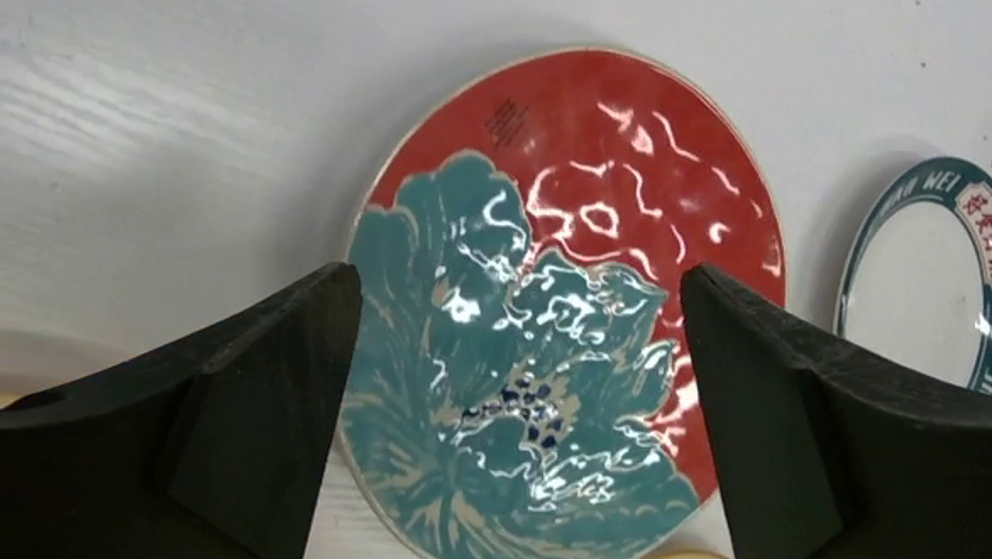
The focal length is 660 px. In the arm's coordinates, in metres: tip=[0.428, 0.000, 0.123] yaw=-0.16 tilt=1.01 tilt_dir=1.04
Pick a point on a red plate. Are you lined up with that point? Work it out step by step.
Red plate: pixel (574, 276)
Spot straight below the gripper: (399, 253)
Gap right in the image ≈ 0.077 m
Gap up in the image ≈ -0.013 m
Image right, in the arm's axes = (cos(yaw), sin(yaw)) = (cos(-0.16), sin(-0.16)) = (0.987, -0.159)
Image up, in the arm's axes = (-sin(yaw), cos(yaw)) = (0.159, 0.987)
Move = gap right × image right + gap up × image up = 0.077 × (0.987, -0.159) + (-0.013) × (0.159, 0.987) = (0.074, -0.025) m
Goal = tip + move = (0.428, 0.000) + (0.074, -0.025) = (0.502, -0.025) m
Distance to move = √(0.074² + (-0.025)²) = 0.078 m
Lined up (within 0.02 m)? 0.078 ≥ 0.02, so no
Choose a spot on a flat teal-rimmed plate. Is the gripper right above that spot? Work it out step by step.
Flat teal-rimmed plate: pixel (940, 276)
Spot straight below the gripper: (399, 253)
Gap right in the image ≈ 0.355 m
Gap up in the image ≈ -0.030 m
Image right, in the arm's axes = (cos(yaw), sin(yaw)) = (cos(-0.16), sin(-0.16)) = (0.987, -0.159)
Image up, in the arm's axes = (-sin(yaw), cos(yaw)) = (0.159, 0.987)
Move = gap right × image right + gap up × image up = 0.355 × (0.987, -0.159) + (-0.030) × (0.159, 0.987) = (0.346, -0.086) m
Goal = tip + move = (0.428, 0.000) + (0.346, -0.086) = (0.774, -0.086) m
Distance to move = √(0.346² + (-0.086)²) = 0.357 m
Lined up (within 0.02 m)? 0.357 ≥ 0.02, so no
